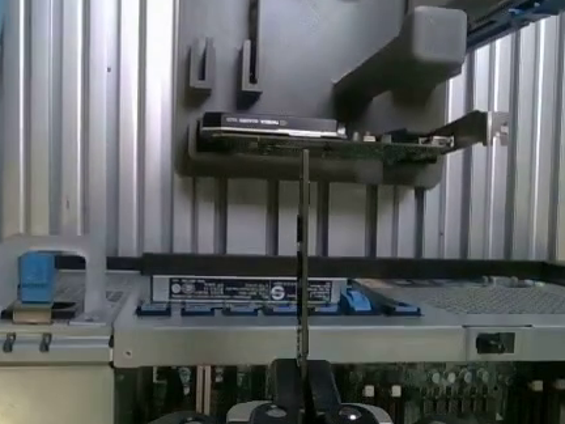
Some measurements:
(1) Is pixel [126, 391] or pixel [187, 244] the nearer one?
Solution: Pixel [126, 391]
(2) How far back from the lens is pixel [226, 204]?
Solution: 38.8 cm
(3) Along the viewing direction, how far away is pixel [200, 20]?
Solution: 37.5 cm
